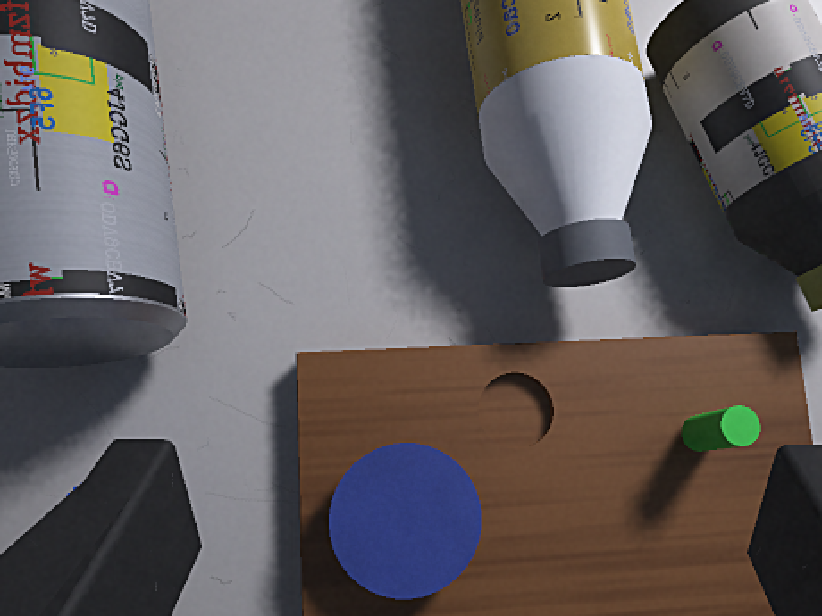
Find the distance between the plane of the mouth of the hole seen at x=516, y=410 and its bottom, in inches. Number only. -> 0.2
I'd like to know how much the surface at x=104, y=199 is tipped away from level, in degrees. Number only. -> 43
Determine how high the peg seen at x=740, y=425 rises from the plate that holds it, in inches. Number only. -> 1.1
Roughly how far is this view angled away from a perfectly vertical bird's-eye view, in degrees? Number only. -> 15
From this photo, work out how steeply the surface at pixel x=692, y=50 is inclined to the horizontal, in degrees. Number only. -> 63
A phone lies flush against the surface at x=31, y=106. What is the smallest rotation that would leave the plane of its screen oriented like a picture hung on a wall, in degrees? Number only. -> 72
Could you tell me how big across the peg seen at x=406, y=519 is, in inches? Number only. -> 1.8
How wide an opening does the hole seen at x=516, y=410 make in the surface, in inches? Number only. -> 1.0
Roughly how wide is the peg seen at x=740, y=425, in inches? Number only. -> 0.5
